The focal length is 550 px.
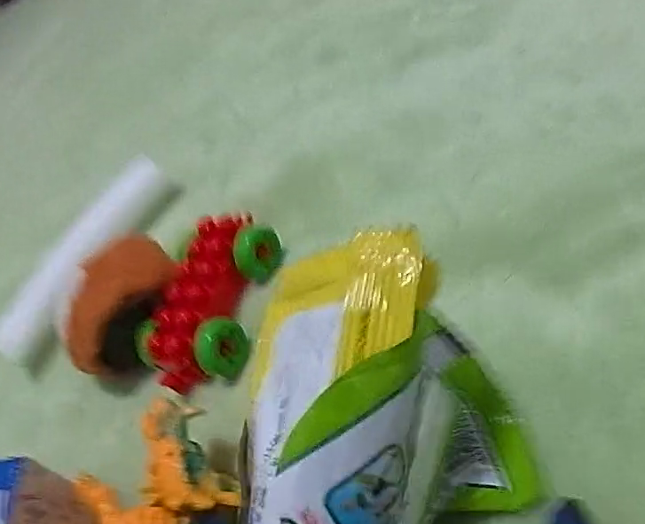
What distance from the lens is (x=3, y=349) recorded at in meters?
0.227

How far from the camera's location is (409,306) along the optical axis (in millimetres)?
86

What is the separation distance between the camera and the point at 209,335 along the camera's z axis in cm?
17.4

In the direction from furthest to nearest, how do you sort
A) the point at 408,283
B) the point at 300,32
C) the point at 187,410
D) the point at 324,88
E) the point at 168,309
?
the point at 300,32 > the point at 324,88 > the point at 168,309 > the point at 187,410 > the point at 408,283

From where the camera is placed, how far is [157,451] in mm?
143

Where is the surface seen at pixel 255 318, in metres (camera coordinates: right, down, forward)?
(-0.023, 0.019, 0.188)

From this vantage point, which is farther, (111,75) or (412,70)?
(111,75)

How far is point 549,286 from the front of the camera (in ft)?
0.472

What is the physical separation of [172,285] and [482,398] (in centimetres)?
12.1

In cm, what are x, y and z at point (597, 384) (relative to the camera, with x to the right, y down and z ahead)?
(6.8, 2.8, 12.0)

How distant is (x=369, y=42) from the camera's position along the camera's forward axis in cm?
27.6

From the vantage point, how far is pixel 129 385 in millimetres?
199

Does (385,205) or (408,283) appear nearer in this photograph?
(408,283)

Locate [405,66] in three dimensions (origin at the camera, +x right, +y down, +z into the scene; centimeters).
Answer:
(3.6, -9.4, 24.7)

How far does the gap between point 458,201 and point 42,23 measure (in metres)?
1.090

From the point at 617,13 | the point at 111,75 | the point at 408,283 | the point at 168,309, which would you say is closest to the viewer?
the point at 408,283

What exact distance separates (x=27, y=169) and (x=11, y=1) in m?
1.940

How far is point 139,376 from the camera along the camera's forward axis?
19.9cm

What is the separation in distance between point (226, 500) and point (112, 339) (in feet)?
0.267

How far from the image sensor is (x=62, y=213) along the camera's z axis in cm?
32.0

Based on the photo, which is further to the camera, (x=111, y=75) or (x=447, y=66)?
(x=111, y=75)

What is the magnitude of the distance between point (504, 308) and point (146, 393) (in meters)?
0.130

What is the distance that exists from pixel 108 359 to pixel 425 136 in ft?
0.477
